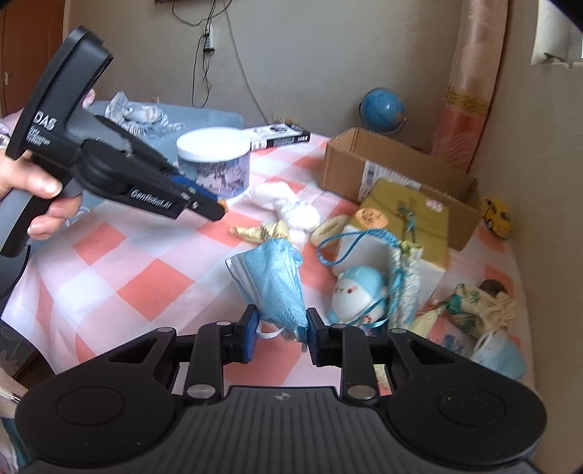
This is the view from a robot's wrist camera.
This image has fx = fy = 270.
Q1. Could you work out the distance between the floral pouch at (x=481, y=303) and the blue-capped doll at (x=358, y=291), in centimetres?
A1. 14.8 centimeters.

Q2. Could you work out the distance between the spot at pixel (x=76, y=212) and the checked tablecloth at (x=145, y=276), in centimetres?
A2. 9.1 centimeters.

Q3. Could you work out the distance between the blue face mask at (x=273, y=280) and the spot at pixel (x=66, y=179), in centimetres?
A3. 16.0 centimeters.

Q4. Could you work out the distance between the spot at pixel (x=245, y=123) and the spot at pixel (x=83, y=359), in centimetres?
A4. 162.1 centimeters.

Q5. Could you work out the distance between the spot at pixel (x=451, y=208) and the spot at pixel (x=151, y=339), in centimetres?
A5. 33.4 centimeters.

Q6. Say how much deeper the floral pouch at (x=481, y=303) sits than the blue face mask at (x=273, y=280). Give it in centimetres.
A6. 8.0 centimeters.

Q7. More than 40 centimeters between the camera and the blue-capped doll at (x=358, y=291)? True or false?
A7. False.

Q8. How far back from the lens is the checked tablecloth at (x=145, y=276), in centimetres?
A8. 23.3 centimeters.

